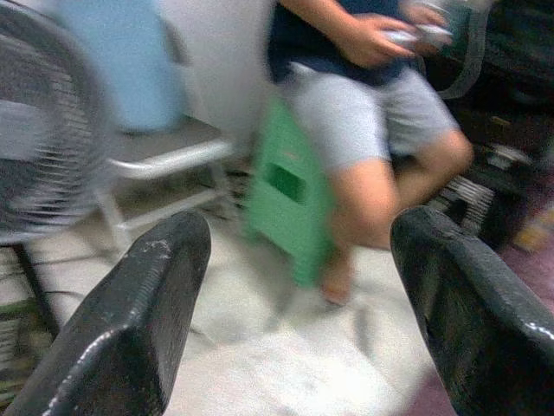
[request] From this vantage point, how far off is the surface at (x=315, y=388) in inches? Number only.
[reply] 34.2
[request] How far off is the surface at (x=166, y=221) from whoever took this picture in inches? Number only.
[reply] 3.5
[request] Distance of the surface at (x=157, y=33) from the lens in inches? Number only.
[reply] 41.3
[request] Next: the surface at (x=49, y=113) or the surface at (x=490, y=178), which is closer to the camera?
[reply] surface at (x=49, y=113)
